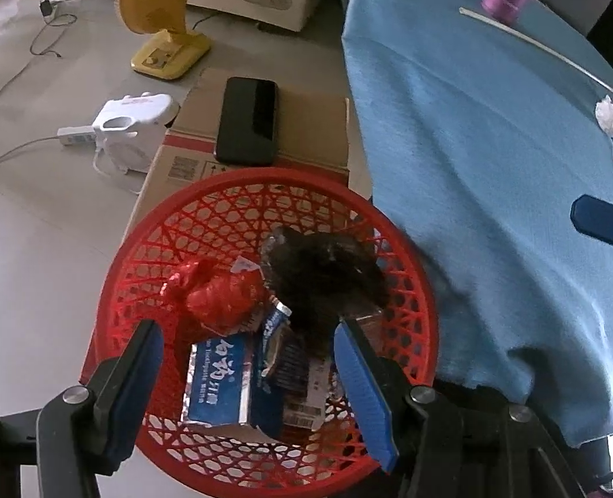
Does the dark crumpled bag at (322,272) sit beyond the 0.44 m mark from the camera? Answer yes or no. No.
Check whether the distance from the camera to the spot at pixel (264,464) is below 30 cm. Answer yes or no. Yes.
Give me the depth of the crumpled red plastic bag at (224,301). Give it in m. 0.256 m.
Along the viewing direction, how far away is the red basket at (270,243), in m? 0.287 m.
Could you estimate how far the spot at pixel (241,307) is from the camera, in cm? 25.9 cm.
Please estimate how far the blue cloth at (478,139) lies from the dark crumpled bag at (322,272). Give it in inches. 6.6 in.
